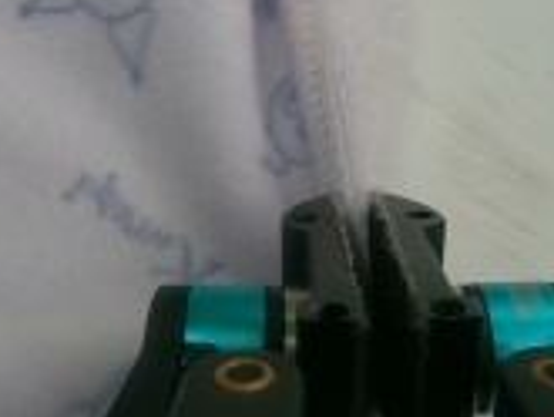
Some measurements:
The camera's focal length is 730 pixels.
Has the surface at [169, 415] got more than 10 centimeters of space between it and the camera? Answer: No.
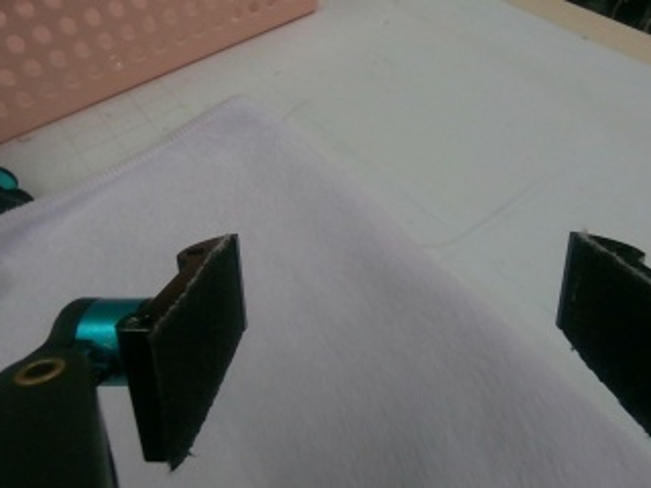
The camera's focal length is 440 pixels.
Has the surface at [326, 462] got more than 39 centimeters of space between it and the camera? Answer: No.
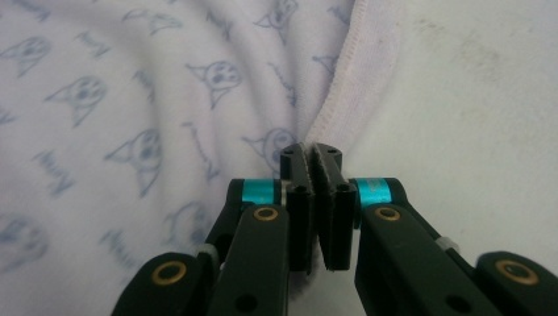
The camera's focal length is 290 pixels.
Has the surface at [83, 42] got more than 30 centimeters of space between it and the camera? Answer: No.
